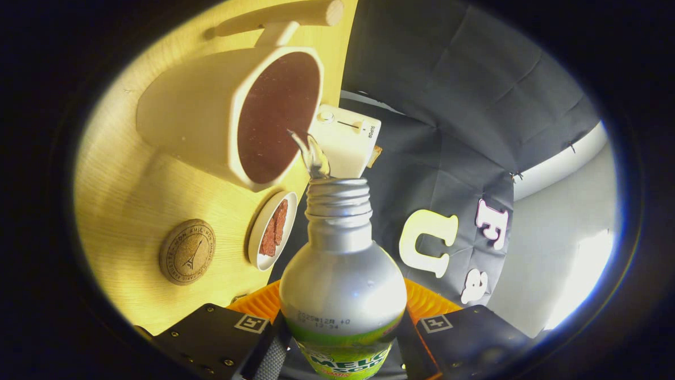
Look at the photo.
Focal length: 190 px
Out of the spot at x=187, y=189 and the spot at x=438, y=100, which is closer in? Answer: Looks like the spot at x=187, y=189.
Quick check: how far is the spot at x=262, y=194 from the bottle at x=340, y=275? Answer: The distance is about 29.3cm.
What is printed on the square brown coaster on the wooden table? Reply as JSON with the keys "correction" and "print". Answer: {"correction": "The coaster is round, not square.", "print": "a tower with lettering around it"}
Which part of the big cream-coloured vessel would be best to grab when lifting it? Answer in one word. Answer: Handle
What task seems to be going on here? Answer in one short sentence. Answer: The gripper seems to be pouring liquid from a bulb-shaped bottle into a large cream mug.
